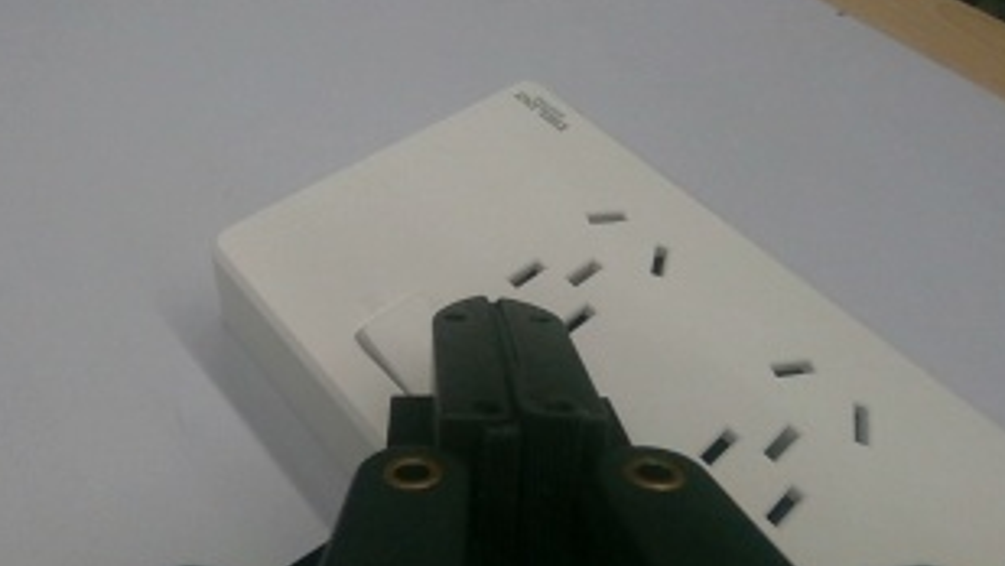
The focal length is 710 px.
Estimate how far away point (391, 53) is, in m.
0.21
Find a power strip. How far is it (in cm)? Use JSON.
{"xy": [505, 209], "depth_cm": 14.2}
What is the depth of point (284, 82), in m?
0.20
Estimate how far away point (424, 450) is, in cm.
7.3
